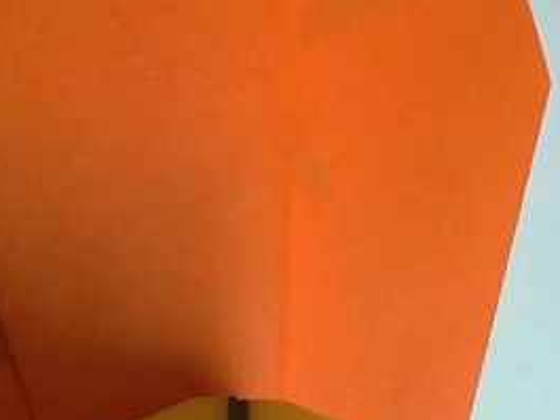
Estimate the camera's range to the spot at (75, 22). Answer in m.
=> 0.083
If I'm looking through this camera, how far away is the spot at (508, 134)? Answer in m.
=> 0.133
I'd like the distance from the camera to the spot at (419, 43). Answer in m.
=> 0.119
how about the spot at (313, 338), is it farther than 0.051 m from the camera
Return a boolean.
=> True
